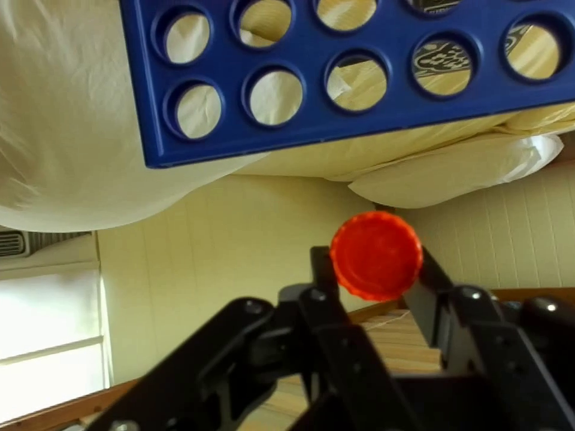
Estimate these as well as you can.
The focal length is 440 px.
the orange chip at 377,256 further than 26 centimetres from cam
no
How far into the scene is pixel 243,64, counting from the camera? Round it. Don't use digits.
eighteen centimetres
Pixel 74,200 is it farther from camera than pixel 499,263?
no
